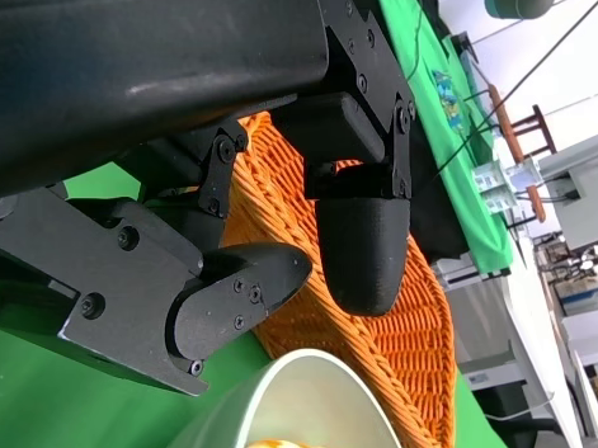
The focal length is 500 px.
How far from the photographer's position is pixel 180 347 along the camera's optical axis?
115 millimetres

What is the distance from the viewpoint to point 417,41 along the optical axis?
2.953ft

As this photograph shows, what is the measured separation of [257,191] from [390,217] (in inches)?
4.73

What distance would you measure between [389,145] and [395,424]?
9.24 inches

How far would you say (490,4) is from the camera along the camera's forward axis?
1.413 meters

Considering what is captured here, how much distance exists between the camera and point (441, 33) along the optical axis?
1.242 meters

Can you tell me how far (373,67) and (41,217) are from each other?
9.2 centimetres

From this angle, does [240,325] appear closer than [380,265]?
Yes

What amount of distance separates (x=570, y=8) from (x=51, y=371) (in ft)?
6.790

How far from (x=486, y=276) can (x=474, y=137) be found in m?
0.322

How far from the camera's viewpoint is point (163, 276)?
110 mm

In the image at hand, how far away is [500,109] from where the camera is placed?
105.9 cm

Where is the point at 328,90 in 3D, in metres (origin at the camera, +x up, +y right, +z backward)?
(0.036, 0.008, -0.135)

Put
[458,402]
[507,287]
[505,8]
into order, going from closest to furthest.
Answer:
[458,402]
[507,287]
[505,8]

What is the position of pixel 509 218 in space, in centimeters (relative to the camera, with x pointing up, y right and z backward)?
(1.2, 49.9, -114.0)

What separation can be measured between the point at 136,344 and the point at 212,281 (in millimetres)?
26

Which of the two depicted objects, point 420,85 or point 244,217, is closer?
point 244,217

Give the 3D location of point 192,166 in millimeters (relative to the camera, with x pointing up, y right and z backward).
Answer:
(16, -29, -141)

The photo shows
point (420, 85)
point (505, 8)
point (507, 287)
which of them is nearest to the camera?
point (420, 85)

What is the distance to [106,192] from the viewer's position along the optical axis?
0.292 meters

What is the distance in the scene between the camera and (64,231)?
9.2cm

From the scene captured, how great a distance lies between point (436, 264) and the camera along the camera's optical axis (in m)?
1.056

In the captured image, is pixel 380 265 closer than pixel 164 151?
No
